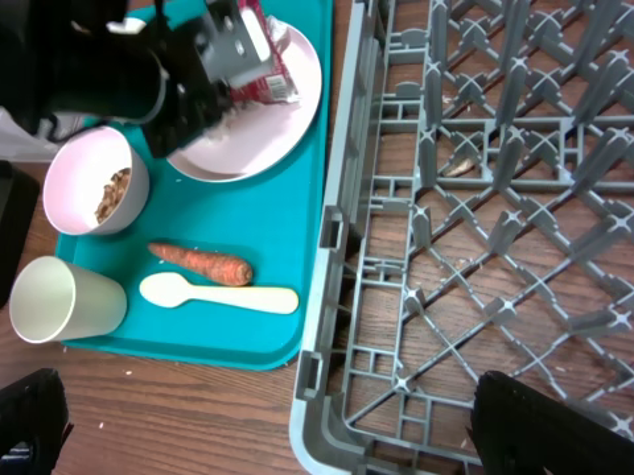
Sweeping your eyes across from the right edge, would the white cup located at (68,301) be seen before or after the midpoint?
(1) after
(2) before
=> 1
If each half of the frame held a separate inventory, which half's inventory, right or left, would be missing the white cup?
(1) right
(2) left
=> 1
